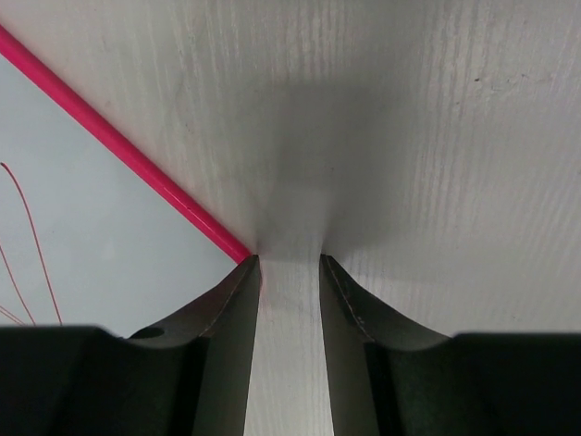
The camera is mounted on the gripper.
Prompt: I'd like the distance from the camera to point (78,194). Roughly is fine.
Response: 16 centimetres, roughly.

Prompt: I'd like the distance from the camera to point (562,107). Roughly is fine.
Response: 11 centimetres, roughly.

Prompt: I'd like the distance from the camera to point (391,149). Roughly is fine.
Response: 12 centimetres, roughly.

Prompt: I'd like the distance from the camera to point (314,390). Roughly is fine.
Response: 19 centimetres, roughly.

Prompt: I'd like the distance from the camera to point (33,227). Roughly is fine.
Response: 17 centimetres, roughly.

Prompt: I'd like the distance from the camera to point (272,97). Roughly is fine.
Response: 12 centimetres, roughly.

